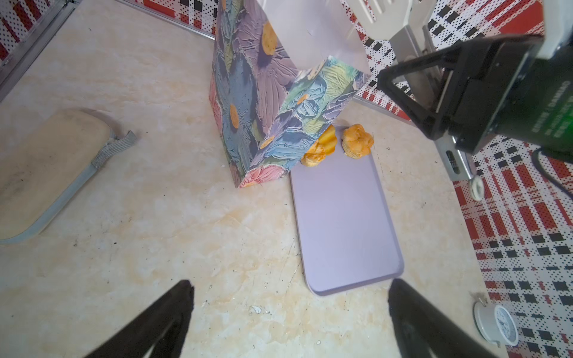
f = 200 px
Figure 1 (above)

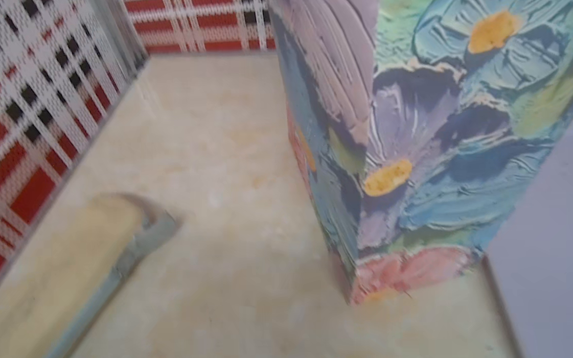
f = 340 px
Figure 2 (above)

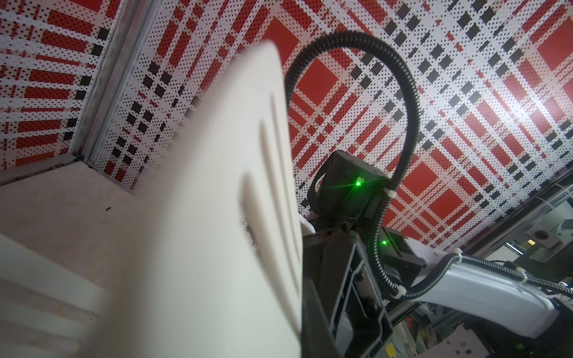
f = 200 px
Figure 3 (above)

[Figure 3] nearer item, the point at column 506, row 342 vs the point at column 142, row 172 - the point at column 506, row 342
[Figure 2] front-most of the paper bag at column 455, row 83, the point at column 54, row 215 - the paper bag at column 455, row 83
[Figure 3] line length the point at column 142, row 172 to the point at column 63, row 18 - 31.7 cm
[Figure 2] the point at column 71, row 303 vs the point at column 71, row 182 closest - the point at column 71, row 303
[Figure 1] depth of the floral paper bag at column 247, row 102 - 25.9 cm
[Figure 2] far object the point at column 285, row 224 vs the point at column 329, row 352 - the point at column 285, row 224
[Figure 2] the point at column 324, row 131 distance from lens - 21.2 cm
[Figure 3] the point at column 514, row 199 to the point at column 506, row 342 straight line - 46.2 cm
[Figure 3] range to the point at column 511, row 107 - 47.4 cm
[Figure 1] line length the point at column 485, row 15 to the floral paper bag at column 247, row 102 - 64.9 cm
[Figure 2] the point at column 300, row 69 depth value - 21.4 cm
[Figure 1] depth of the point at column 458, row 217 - 66.1 cm
